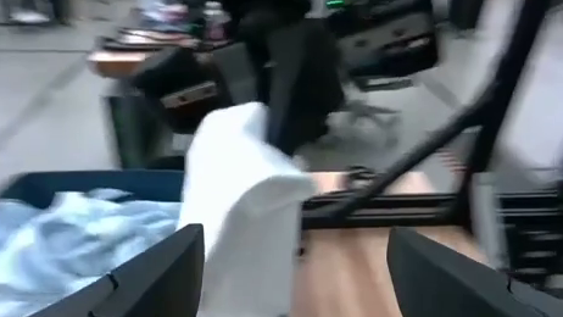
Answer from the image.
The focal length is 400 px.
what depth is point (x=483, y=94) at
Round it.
approximately 0.65 meters
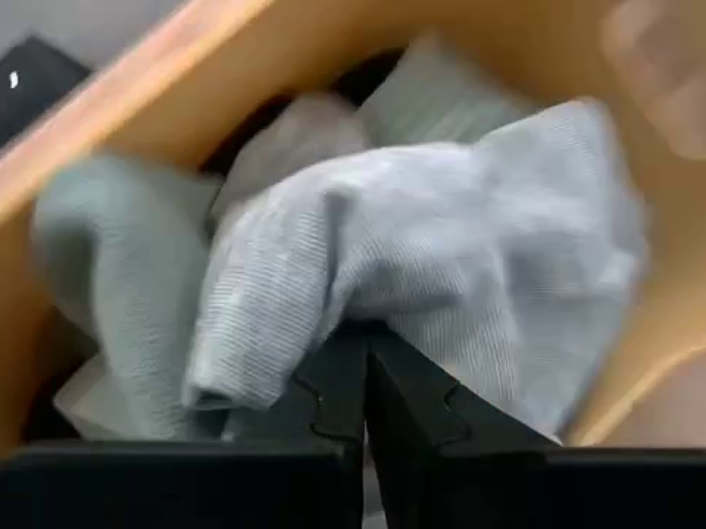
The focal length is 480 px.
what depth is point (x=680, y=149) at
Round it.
approximately 0.13 meters
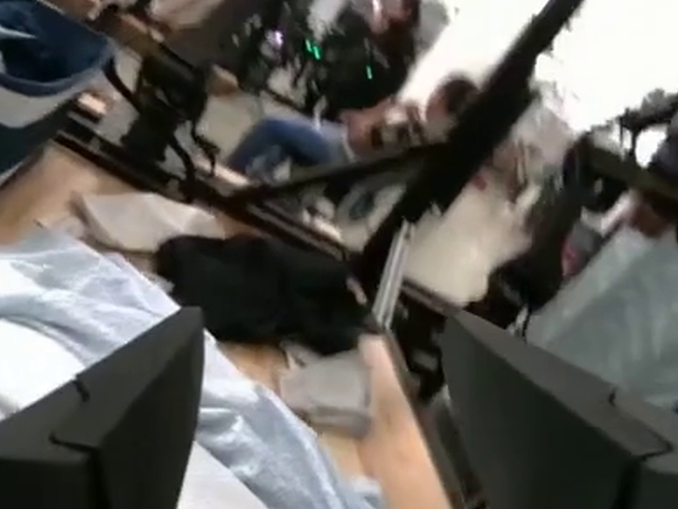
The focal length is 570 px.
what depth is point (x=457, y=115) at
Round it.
approximately 0.82 meters
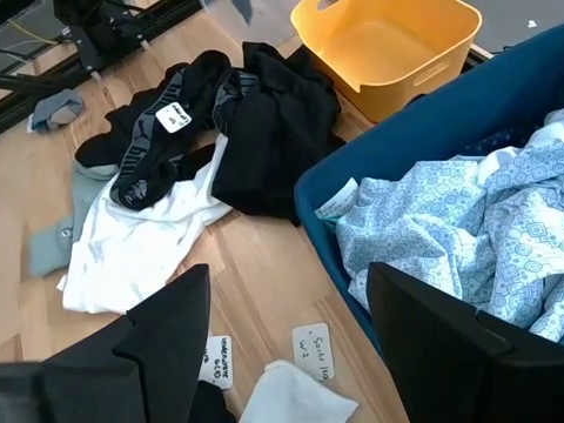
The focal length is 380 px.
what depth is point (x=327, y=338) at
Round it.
approximately 0.36 meters
